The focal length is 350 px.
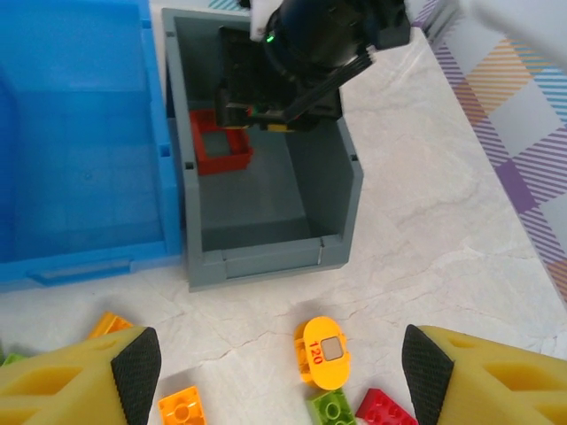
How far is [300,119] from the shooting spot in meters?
0.291

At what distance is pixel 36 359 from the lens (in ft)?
0.230

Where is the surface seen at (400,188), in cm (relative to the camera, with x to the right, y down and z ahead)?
(16.2, -3.4, 45.9)

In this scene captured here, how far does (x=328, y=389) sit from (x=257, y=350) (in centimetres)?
7.3

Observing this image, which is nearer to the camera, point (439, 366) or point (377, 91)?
point (439, 366)

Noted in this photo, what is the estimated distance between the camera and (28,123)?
35.4cm

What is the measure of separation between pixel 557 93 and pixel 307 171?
40.9cm

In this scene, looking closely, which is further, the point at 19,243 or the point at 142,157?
the point at 142,157

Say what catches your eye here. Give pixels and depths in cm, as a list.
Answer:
- grey bin (341, 208): 32.4 cm
- red brick (385, 410): 32.0 cm
- blue bin (89, 257): 26.9 cm
- pale marbled table (443, 222): 45.6 cm
- green brick (330, 410): 31.1 cm

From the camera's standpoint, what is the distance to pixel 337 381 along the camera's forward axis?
306 millimetres

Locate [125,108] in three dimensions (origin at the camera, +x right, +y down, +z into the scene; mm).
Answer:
(-173, -119, 392)

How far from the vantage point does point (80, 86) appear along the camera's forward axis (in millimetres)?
378

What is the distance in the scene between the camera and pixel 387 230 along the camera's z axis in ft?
1.396

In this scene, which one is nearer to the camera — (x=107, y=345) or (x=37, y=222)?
(x=107, y=345)

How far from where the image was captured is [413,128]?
514 mm

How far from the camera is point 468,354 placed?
0.232 ft

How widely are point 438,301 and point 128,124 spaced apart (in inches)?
16.09

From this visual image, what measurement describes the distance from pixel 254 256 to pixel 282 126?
11.8 centimetres
